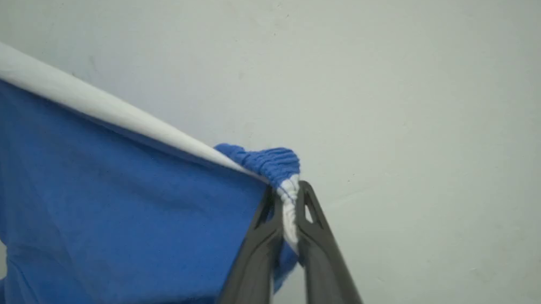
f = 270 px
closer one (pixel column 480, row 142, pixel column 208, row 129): pixel column 480, row 142
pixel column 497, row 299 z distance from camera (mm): 161
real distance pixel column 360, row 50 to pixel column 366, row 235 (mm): 125
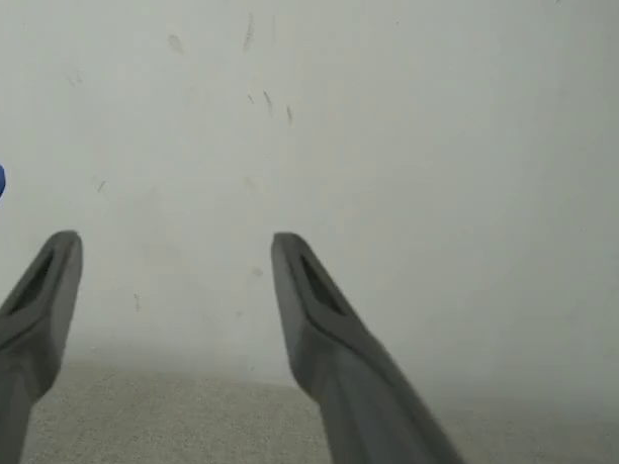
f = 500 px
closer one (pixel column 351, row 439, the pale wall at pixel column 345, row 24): pixel column 351, row 439
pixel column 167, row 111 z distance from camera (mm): 410
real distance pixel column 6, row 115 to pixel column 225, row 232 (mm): 236
